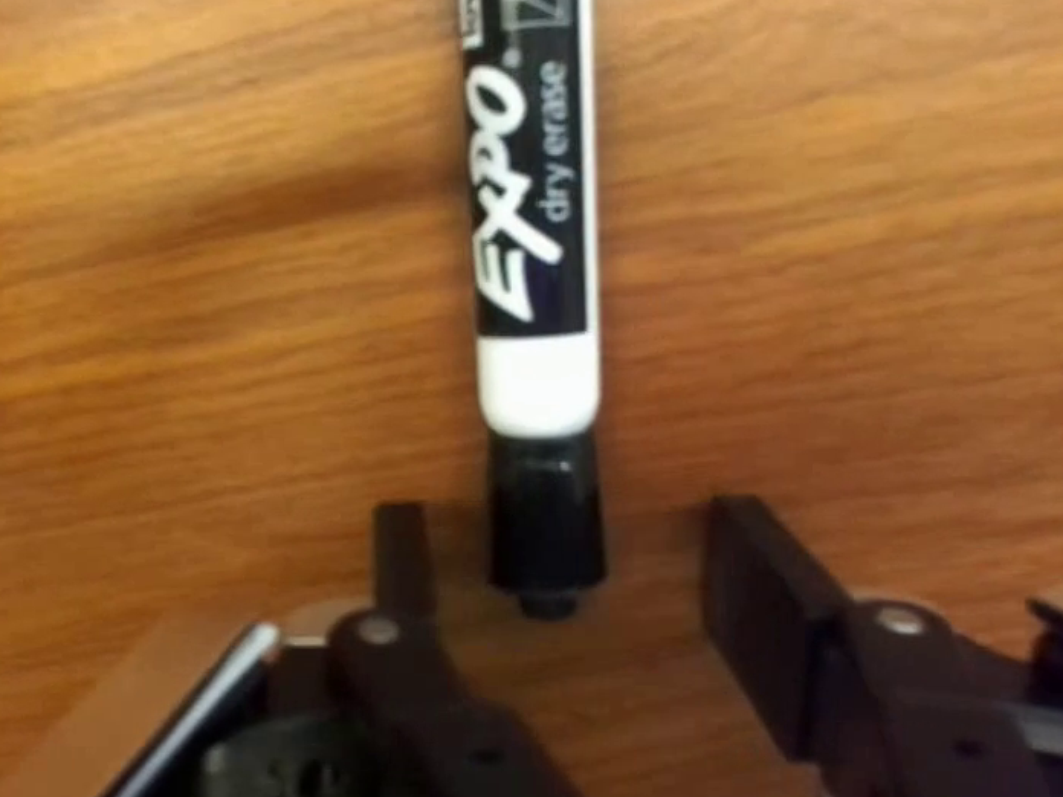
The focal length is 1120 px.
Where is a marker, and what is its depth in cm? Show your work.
Position in the image: (535, 156)
Edges: (472, 256), (596, 252)
Apparent span = √((596 - 472)² + (256 - 252)²) = 124 px
True span ≈ 1.8 cm
Depth = focal length · true span / apparent span = 1120 · 1.8 / 124 = 16.3 cm
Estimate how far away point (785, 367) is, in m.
0.173
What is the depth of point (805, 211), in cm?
16.8
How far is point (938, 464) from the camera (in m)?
0.172
